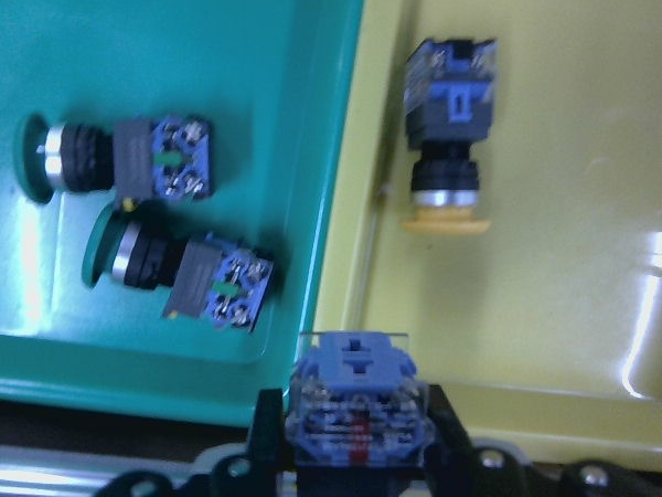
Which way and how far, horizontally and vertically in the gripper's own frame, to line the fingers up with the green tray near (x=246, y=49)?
It's 4.1 centimeters to the left and 13.1 centimeters up in the gripper's frame.

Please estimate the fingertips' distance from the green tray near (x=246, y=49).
The fingertips are 16.3 centimeters from the green tray.

